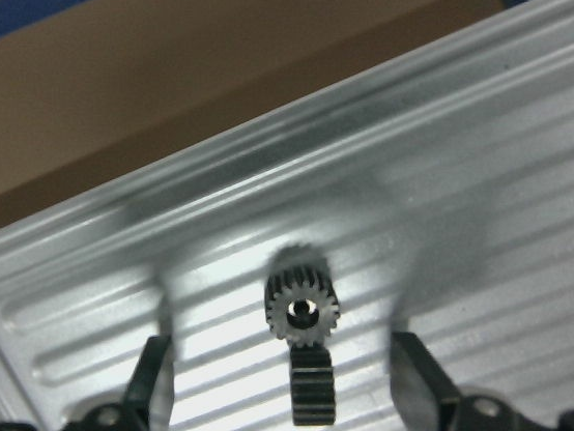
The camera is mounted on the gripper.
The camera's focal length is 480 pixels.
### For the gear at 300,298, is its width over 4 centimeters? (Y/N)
N

